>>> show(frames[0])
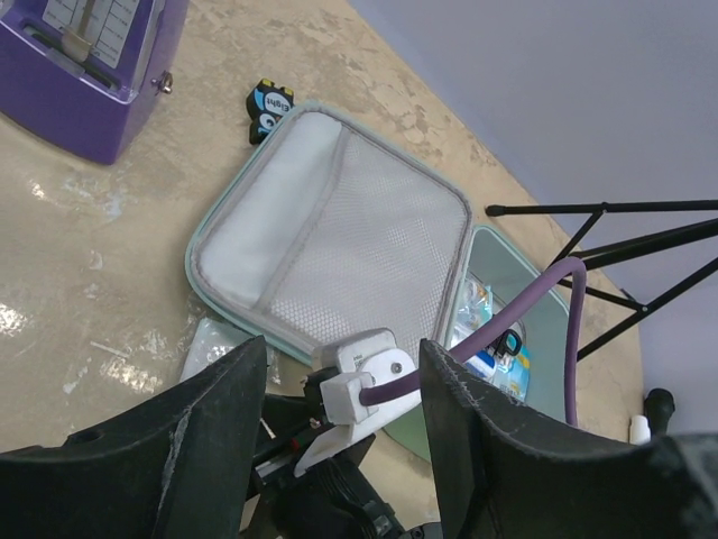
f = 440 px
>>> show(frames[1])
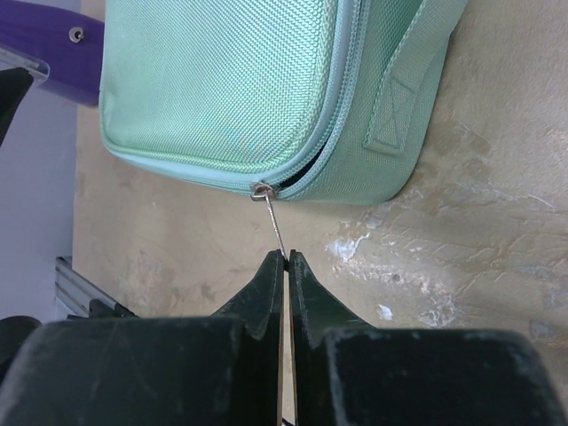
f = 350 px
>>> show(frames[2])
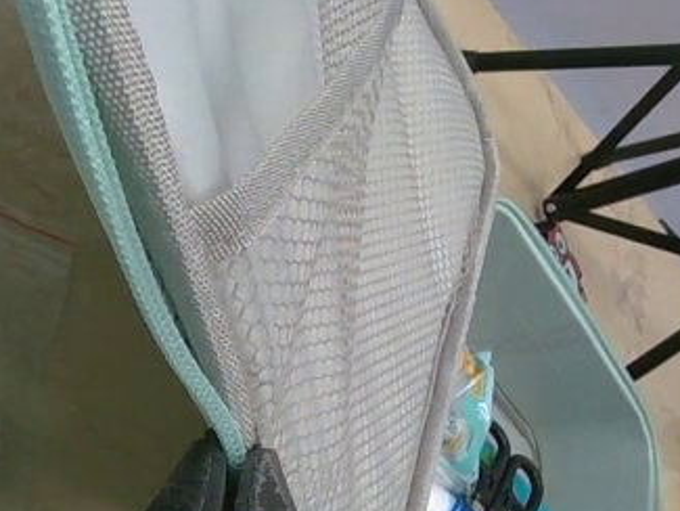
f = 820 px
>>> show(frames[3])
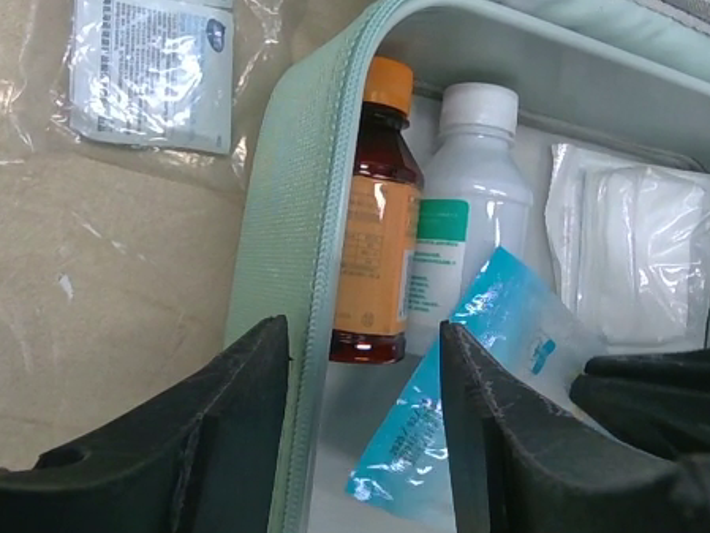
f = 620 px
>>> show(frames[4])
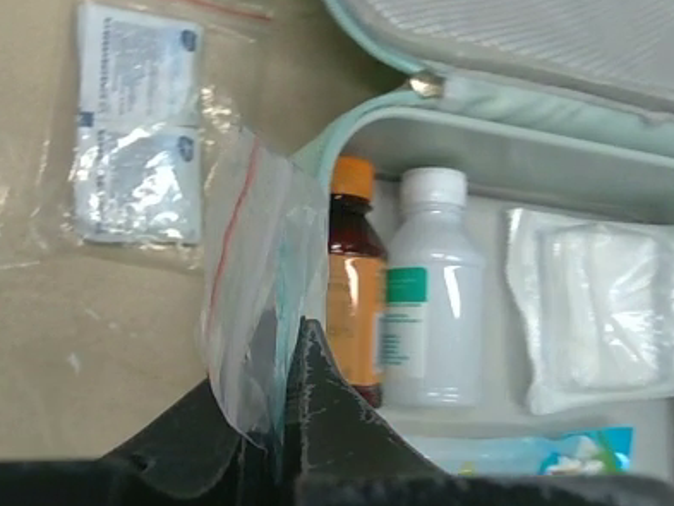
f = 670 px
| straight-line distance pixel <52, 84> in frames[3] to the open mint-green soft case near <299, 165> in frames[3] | 90 millimeters |
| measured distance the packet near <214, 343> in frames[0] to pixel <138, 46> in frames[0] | 213 millimeters |
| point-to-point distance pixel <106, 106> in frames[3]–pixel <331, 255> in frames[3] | 98 millimeters |
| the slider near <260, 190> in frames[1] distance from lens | 152 millimeters |
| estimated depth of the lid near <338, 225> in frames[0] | 396 millimeters |
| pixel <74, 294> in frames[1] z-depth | 579 millimeters |
